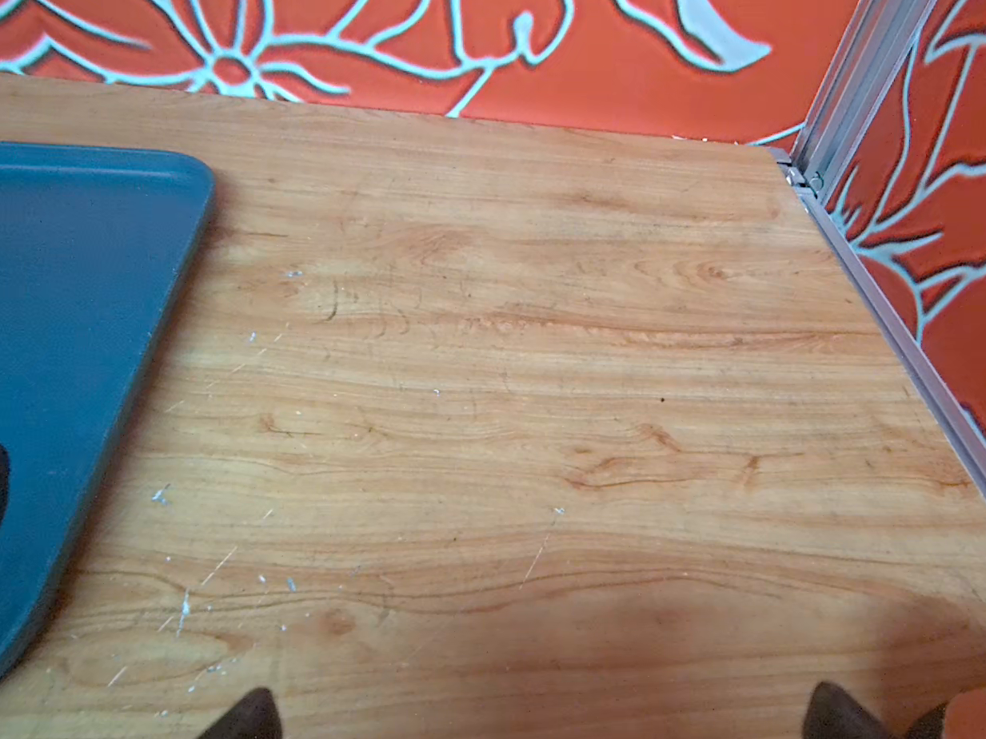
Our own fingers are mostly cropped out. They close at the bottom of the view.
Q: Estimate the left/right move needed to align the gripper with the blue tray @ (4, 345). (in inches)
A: left by 8.5 in
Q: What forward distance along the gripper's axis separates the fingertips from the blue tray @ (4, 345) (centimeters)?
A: 13.7 cm
